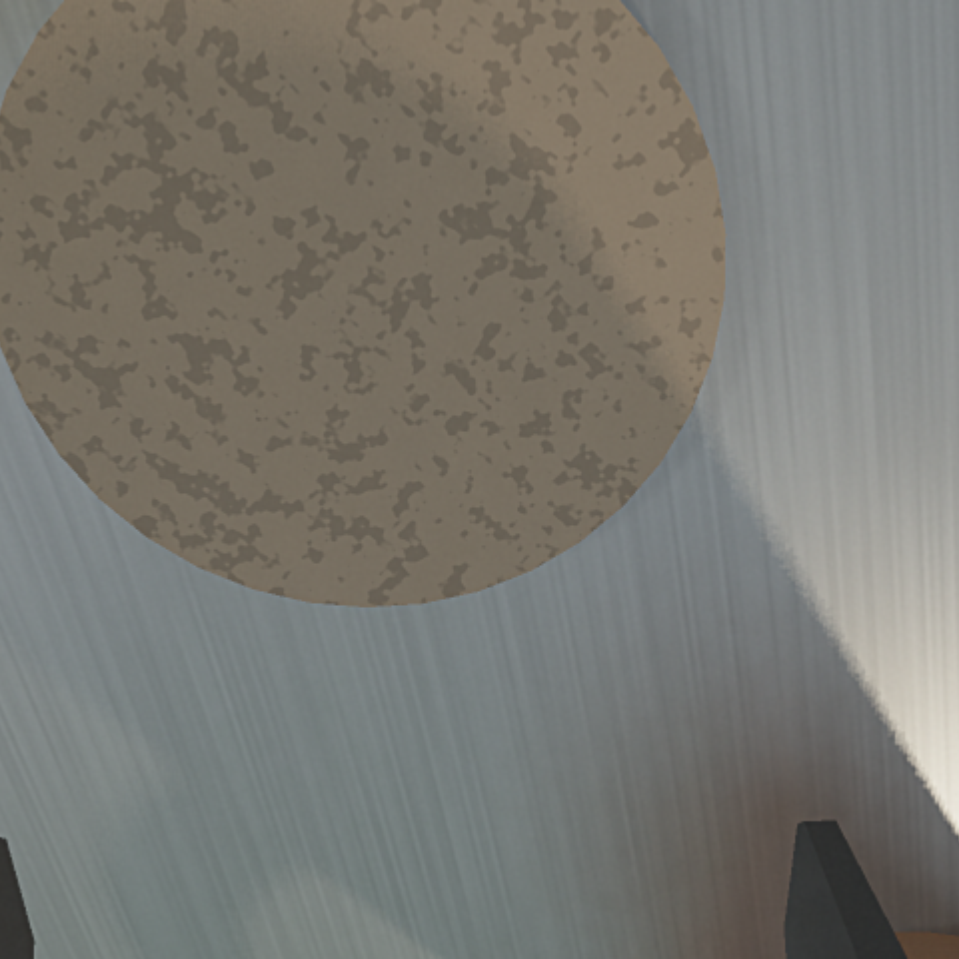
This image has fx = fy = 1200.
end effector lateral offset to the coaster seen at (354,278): 0.9 cm to the left.
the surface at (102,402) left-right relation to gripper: Left.
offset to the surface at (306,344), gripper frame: 1.6 cm to the left, 3.1 cm up, 6.3 cm forward.
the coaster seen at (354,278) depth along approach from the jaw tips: 6.4 cm.
